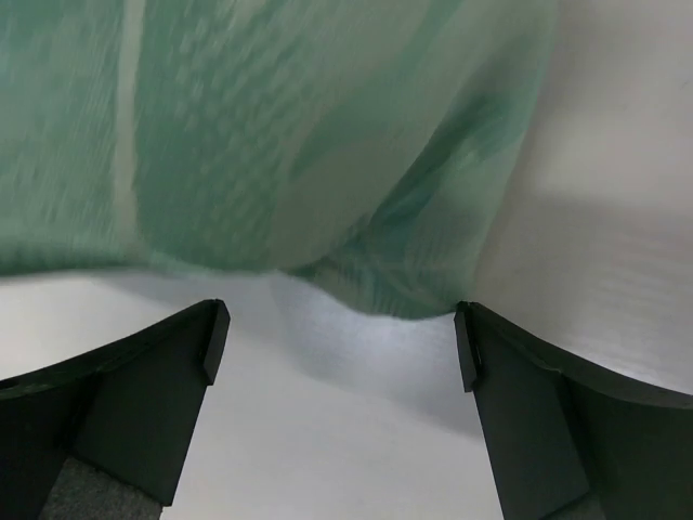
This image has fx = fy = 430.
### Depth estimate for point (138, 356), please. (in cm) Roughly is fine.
10cm

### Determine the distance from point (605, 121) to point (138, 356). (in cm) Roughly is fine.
14cm

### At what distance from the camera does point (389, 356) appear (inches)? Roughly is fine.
7in

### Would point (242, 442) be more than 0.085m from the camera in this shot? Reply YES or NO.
YES

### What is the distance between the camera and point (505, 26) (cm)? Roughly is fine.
11cm

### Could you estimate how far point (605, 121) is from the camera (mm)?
118mm

